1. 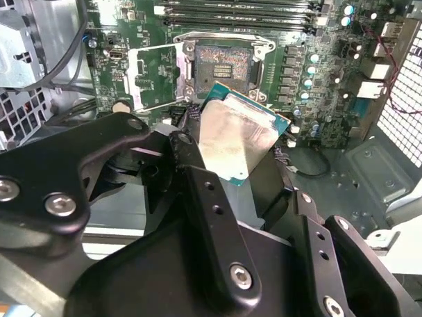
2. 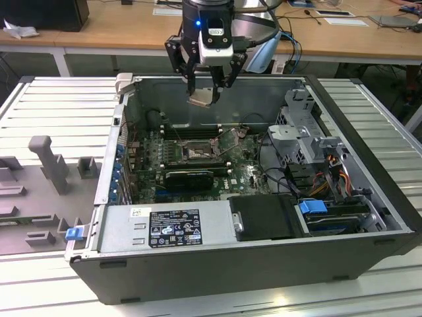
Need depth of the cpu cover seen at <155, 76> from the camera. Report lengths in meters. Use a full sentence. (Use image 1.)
The estimated depth of the cpu cover seen at <155, 76> from the camera is 0.297 m.
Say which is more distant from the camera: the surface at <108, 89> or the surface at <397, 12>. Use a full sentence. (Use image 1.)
Between the surface at <108, 89> and the surface at <397, 12>, the object deeper in the scene is the surface at <108, 89>.
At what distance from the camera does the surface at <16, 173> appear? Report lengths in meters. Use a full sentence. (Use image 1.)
The range from the camera to the surface at <16, 173> is 0.062 m.
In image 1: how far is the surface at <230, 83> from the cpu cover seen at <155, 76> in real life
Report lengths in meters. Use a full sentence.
Going straight from the cpu cover seen at <155, 76> to the surface at <230, 83> covers 0.081 m.
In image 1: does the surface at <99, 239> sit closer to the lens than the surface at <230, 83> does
Yep.
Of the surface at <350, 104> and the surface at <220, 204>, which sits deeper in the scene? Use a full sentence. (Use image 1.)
Looking at the surface at <350, 104> and the surface at <220, 204>, the one further back is the surface at <350, 104>.
